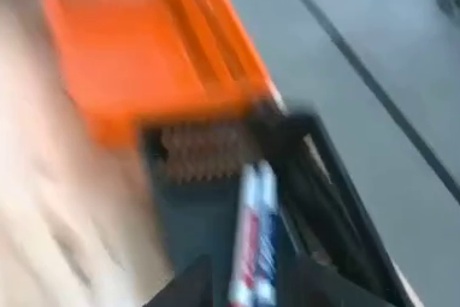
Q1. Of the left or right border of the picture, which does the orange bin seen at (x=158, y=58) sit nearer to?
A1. left

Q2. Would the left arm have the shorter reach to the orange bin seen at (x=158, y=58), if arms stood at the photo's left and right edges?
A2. yes

